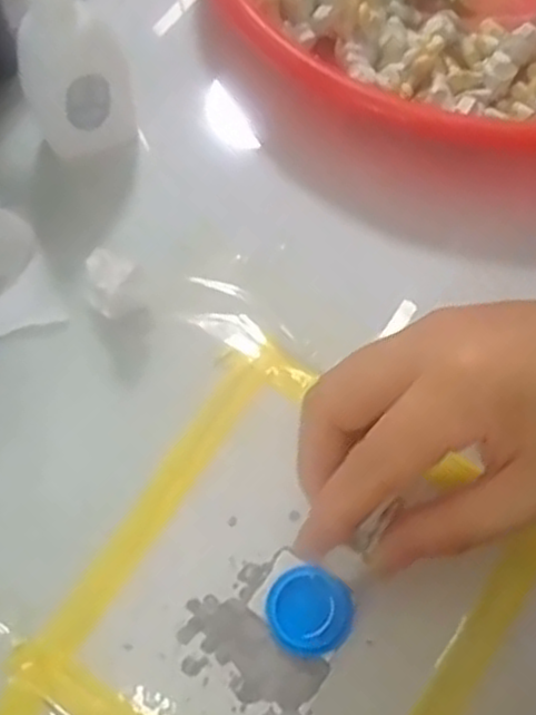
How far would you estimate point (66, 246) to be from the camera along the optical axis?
34.3 centimetres

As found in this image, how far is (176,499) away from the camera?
0.997 ft

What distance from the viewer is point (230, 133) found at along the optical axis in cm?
35.6

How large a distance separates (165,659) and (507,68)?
280mm

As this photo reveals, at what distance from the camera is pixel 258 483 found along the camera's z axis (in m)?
0.302

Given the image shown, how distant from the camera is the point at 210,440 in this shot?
31.2 centimetres

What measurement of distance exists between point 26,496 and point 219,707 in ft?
0.348

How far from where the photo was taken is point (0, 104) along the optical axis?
1.217 feet

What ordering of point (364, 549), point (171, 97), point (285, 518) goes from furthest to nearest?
point (171, 97) > point (285, 518) > point (364, 549)

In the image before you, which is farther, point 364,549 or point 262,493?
point 262,493

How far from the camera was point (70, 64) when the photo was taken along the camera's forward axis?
0.328 meters

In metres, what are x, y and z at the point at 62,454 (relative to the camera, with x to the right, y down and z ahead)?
(-0.080, 0.038, 0.313)

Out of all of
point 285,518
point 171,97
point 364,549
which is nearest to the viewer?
point 364,549

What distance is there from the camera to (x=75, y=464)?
0.311m

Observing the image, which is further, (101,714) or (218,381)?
(218,381)

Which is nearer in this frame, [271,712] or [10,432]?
[271,712]

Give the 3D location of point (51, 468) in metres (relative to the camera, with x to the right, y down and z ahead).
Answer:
(-0.083, 0.043, 0.311)

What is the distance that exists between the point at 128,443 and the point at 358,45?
0.664ft

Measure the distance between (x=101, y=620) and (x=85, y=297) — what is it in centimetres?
12.8

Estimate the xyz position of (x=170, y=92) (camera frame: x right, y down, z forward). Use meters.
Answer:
(-0.043, -0.116, 0.362)

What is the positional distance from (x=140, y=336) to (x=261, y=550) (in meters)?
0.099

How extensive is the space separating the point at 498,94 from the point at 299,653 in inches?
9.75

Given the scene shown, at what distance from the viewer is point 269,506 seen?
29.8 centimetres
